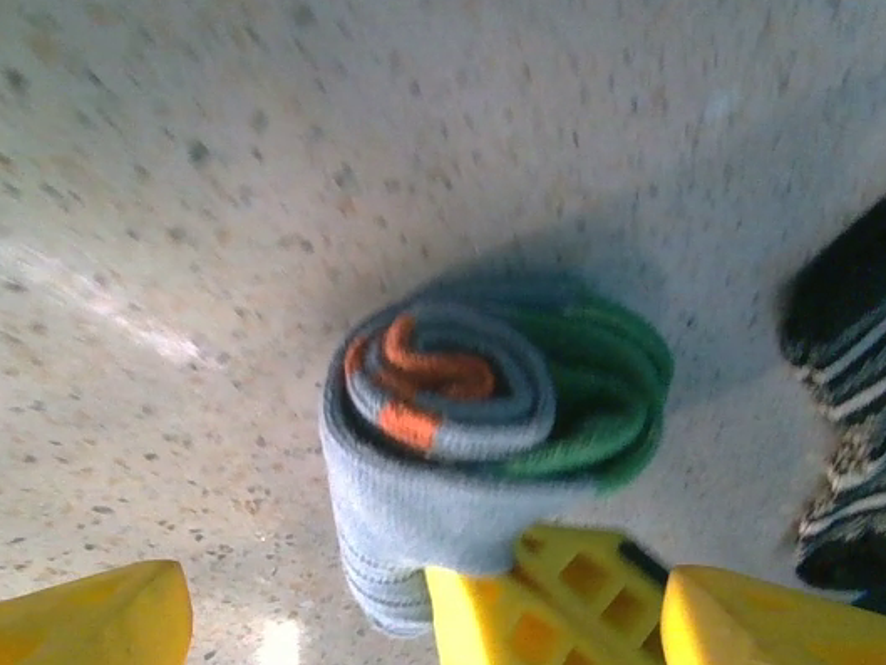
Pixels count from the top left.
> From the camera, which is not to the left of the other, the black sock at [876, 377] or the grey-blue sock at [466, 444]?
the black sock
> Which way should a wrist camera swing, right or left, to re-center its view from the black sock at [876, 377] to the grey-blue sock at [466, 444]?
left
